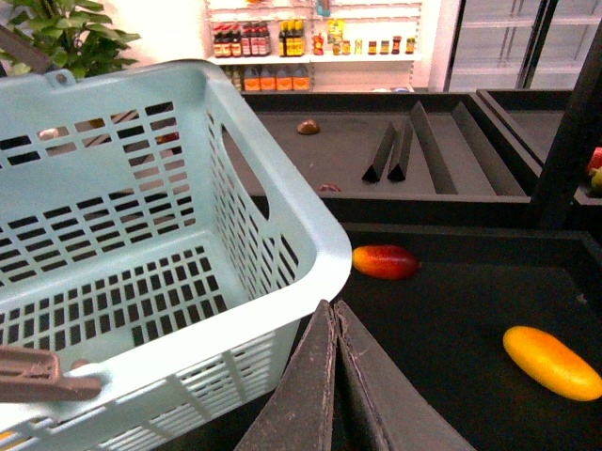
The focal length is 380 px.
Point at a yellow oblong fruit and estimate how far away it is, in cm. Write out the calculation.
Position in the image: (542, 356)
Edges: (539, 382), (566, 347)
Size in pixels = sqrt((566 - 539)**2 + (382 - 347)**2) = 44 px
True size ~ 6.1 cm
Depth = focal length * true size / size in pixels = 380 * 6.1 / 44 = 52.7 cm
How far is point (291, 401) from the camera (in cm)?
6.5
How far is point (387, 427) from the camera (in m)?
0.060
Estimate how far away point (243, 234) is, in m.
0.322
